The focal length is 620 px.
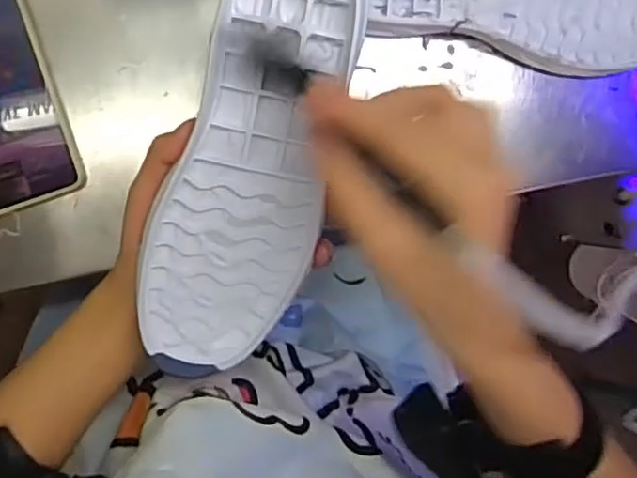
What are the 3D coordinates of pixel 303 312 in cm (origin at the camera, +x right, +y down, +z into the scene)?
(-1.5, 5.8, 54.3)

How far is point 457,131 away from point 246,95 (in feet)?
0.378

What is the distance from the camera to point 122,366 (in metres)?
0.372

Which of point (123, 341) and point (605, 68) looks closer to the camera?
point (123, 341)

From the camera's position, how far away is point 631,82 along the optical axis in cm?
47.8

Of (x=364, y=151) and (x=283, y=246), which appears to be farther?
(x=283, y=246)

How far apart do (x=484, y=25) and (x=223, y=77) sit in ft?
0.729

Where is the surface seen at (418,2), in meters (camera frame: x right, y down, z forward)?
(0.072, -0.173, 0.437)

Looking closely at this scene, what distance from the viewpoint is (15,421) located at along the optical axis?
0.350 meters

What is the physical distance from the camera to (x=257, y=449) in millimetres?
343

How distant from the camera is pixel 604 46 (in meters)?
0.468

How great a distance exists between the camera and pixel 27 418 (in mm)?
351

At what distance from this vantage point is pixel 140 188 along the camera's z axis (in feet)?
1.142

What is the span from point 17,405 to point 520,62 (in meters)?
0.406

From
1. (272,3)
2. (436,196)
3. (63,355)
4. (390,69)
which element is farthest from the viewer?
(390,69)

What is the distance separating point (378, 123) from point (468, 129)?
42 millimetres

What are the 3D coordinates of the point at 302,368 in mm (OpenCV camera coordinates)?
(-15, 93, 487)

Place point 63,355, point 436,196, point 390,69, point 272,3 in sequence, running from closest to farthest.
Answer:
point 436,196
point 272,3
point 63,355
point 390,69

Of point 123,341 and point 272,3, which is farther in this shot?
point 123,341

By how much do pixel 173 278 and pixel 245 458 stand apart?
10.2 centimetres

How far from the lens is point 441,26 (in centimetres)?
43.5

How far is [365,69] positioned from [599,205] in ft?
1.002

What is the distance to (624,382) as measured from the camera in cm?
116.4
